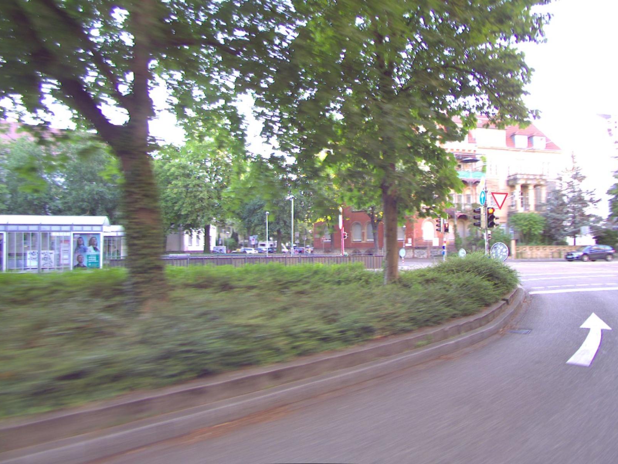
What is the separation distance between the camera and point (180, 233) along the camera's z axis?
190ft

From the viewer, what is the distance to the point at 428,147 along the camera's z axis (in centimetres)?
1038

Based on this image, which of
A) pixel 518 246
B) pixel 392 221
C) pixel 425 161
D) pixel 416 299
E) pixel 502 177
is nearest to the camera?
pixel 416 299

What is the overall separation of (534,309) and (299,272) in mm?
5794

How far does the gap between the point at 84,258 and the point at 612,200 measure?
55434mm

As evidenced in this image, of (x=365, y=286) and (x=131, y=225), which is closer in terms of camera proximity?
(x=131, y=225)

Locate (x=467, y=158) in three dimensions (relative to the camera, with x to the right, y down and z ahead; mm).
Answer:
(19700, -8733, 47146)

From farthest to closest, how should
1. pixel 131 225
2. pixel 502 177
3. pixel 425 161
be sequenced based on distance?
pixel 502 177 → pixel 425 161 → pixel 131 225

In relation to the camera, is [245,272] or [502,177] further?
[502,177]

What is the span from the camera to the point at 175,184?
37730mm

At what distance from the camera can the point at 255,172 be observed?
8.30 m

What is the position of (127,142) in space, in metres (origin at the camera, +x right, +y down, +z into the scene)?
(-2.72, -1.29, 5.76)

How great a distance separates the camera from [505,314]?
8.28m

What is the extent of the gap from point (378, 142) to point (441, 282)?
3.92 m

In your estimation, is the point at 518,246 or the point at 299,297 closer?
the point at 299,297

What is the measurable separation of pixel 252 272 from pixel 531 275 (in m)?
13.9

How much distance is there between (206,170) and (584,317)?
1432 inches

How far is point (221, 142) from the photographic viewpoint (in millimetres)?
11099

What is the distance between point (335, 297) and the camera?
6.31 m

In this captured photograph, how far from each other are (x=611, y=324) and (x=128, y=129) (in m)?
9.14

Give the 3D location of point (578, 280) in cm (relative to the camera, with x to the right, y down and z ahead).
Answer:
(1066, 185, 1491)

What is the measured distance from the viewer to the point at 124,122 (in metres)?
5.79

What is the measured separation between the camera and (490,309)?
26.6ft
